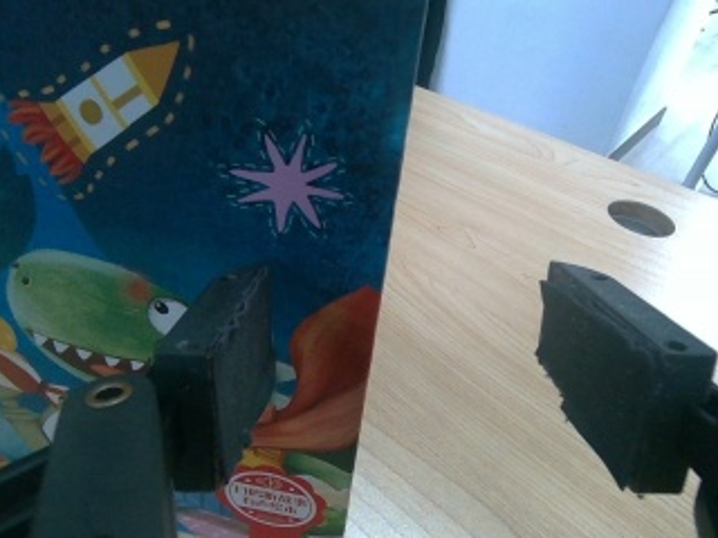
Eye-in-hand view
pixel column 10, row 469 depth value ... 61 mm
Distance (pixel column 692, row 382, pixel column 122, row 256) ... 114 mm
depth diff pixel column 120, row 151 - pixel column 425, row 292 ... -190 mm
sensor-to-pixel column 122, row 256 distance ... 115 mm
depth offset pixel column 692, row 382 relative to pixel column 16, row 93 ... -35 mm
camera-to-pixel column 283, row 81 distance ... 92 mm
